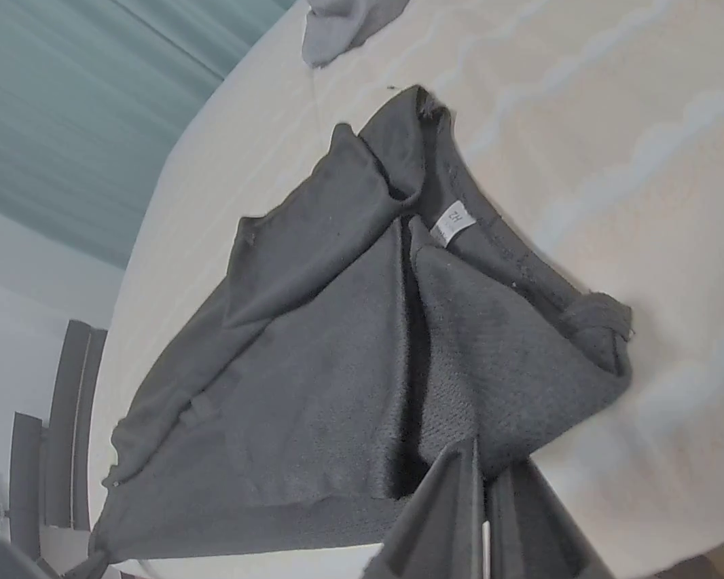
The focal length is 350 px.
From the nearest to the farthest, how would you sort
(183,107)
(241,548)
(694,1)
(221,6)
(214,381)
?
(694,1)
(241,548)
(214,381)
(221,6)
(183,107)

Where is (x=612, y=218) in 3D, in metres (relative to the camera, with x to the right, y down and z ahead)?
(0.091, -0.026, 0.105)

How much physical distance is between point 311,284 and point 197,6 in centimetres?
172.6

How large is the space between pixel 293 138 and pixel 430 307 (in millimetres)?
290

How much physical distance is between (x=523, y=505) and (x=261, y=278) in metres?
0.228

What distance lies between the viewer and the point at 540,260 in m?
0.118

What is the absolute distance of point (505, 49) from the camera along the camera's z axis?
17.8 cm

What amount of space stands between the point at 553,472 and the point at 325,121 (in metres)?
0.322

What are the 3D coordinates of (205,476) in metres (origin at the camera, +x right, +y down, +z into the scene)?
(-0.127, 0.140, 0.259)

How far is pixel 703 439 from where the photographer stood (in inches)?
2.63

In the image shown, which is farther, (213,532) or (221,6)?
(221,6)

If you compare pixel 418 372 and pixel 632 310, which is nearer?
pixel 632 310

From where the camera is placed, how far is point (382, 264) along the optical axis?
17.0 cm

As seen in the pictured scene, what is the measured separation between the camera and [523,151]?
0.145 m

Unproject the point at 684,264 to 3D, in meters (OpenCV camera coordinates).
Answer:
(0.103, -0.007, 0.082)

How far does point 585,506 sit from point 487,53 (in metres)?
0.249

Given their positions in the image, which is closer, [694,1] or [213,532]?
[694,1]

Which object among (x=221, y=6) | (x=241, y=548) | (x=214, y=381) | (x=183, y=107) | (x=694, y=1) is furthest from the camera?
(x=183, y=107)

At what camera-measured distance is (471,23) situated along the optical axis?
21.6cm

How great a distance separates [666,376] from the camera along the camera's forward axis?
79mm

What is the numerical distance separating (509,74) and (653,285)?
149 mm

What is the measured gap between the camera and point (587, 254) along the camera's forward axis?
109 mm

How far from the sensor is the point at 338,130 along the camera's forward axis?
0.246 m
